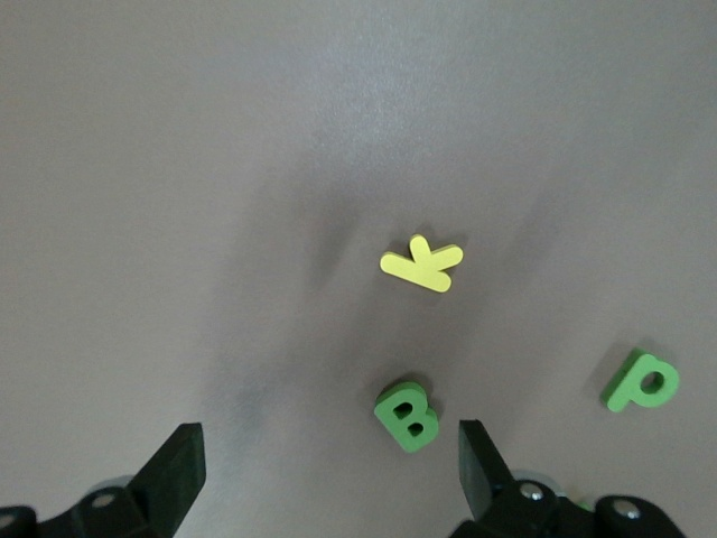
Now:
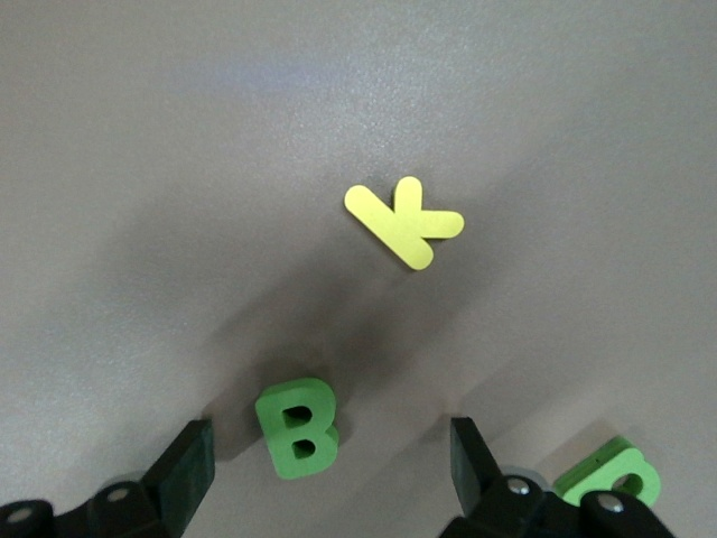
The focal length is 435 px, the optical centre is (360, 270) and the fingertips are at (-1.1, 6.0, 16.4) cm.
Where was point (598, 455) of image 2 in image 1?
[624, 367]
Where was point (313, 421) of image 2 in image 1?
[414, 409]
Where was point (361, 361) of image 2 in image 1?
[432, 361]
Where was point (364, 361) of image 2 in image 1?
[434, 360]
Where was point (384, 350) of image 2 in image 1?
[444, 348]
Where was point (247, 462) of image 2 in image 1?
[383, 448]
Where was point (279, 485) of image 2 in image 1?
[410, 458]
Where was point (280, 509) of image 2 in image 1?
[416, 473]
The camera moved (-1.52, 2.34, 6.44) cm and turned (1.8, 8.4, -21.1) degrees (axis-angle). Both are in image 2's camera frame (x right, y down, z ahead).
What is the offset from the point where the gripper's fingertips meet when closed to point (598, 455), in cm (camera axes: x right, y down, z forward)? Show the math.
Match in image 1: (624, 367)
Lens distortion: small
With the camera's turn undone = (624, 367) rotated by (-1.8, -8.4, 21.1) degrees = (496, 447)
Parallax in x = 496 - 598 = -102 px
Pixels from centre = 496 - 360 = 136 px
Depth = (focal length × move right - pixels from centre × move ahead) / parallax = (435 × (-1.52) - 136 × 6.44) / (-102) = (-661.2 - 875.84) / (-102) = -1537.04 / (-102) = 15.1 cm
Right of the camera ≈ 8.4 cm
Down from the camera ≈ 6.5 cm
Offset = (right, down, depth) - fingertips = (8.4, 6.5, 15.1) - (-1.1, 6.0, 16.4) = (9.5, 0.5, -1.3) cm
Between the fingers? no
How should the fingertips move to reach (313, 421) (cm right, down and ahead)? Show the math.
Match in image 1: (414, 409)
Lens distortion: small
With the camera's turn undone = (414, 409) rotated by (-1.8, -8.4, 21.1) degrees = (295, 423)
Parallax in x = 295 - 313 = -18 px
Pixels from centre = 295 - 360 = -65 px
Depth = (focal length × move right - pixels from centre × move ahead) / parallax = (435 × (-1.52) - (-65) × 6.44) / (-18) = (-661.2 - (-418.6)) / (-18) = -242.6 / (-18) = 13.5 cm
Right of the camera = (x - centre x) × depth / focal length = (313 - 360) × 13.5 / 435 = -1.5 cm
Down from the camera = (y - centre y) × depth / focal length = (421 - 270) × 13.5 / 435 = 4.7 cm
Offset = (right, down, depth) - fingertips = (-1.5, 4.7, 13.5) - (-1.1, 6.0, 16.4) = (-0.4, -1.3, -2.9) cm
Between the fingers? maybe
